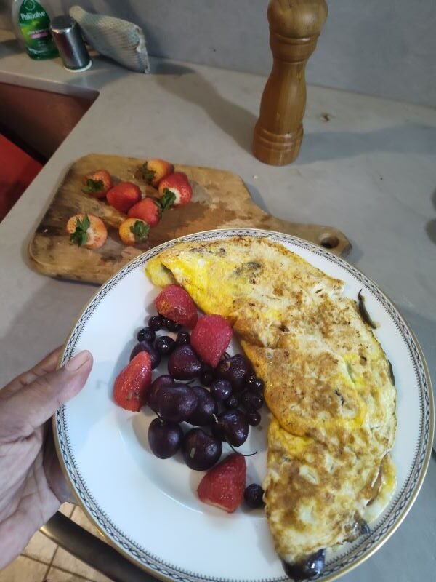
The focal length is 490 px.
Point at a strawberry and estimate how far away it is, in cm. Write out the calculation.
Pixel: (224, 484)
Opposite edges: (213, 504), (240, 455)
Apparent size = √((240 - 213)² + (504 - 455)²) = 56 px
Actual size ≈ 3.9 cm
Distance from the camera = focal length × actual size / apparent size = 490 × 3.9 / 56 = 34.1 cm
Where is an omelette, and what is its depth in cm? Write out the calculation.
Pixel: (301, 385)
Opposite edges: (243, 239), (362, 530)
Apparent size = √((362 - 243)² + (530 - 239)²) = 314 px
Actual size ≈ 23.4 cm
Distance from the camera = focal length × actual size / apparent size = 490 × 23.4 / 314 = 36.5 cm
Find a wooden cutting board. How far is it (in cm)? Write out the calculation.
Pixel: (182, 221)
Opposite edges: (38, 228), (341, 232)
Apparent size = √((341 - 38)² + (232 - 228)²) = 303 px
Actual size ≈ 31.2 cm
Distance from the camera = focal length × actual size / apparent size = 490 × 31.2 / 303 = 50.5 cm
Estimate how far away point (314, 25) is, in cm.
43.8
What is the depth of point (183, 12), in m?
0.615
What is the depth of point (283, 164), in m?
0.573
